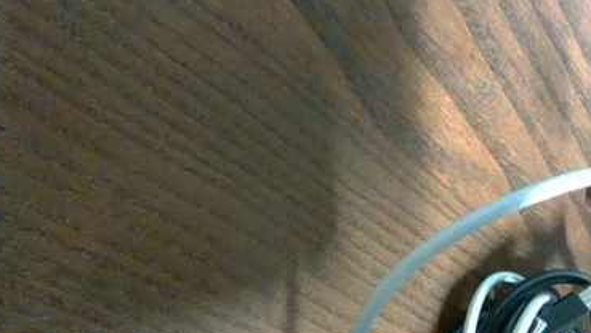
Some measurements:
**Question:** For my depth test, please say which of the spot at (548,296) and the spot at (140,72) is the farther object.
**Answer:** The spot at (548,296).

**Question:** Tell me how far it is between the spot at (218,2) and the spot at (140,72). No need to be exact. Say it as you would aloud.
**Answer:** Two centimetres.

**Question:** From this vantage point, how far off is the spot at (418,106)? No need to be exact. Say it as you would aloud.
**Answer:** Thirteen centimetres.

**Question:** how far behind the spot at (16,28), depth-wise, is the spot at (444,228)? No need to be exact. Say it as you would aloud.
**Answer:** Five centimetres.

**Question:** Depth of the spot at (218,2) from the viewer? No need to be exact. Say it as you would aloud.
**Answer:** Ten centimetres.

